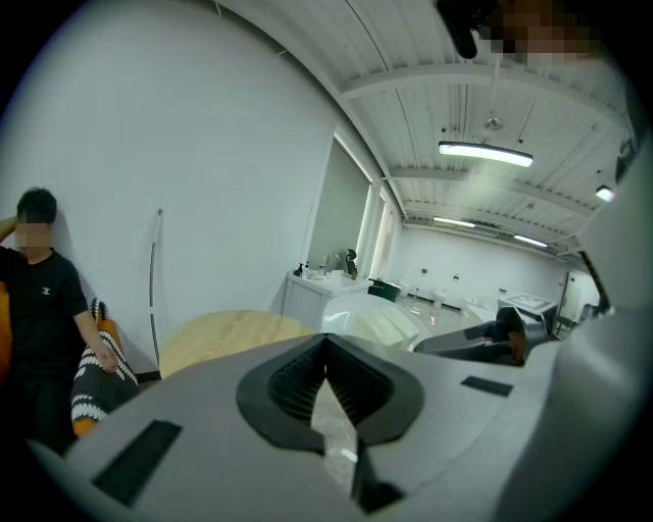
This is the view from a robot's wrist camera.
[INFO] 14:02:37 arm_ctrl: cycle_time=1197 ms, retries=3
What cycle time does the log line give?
1197 ms
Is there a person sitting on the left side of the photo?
Yes, there is.
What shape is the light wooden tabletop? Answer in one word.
Round
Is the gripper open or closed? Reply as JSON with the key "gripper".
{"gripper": "closed"}
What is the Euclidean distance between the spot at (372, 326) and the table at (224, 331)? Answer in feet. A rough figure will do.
about 2 feet
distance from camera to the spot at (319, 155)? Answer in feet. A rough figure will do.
about 5 feet
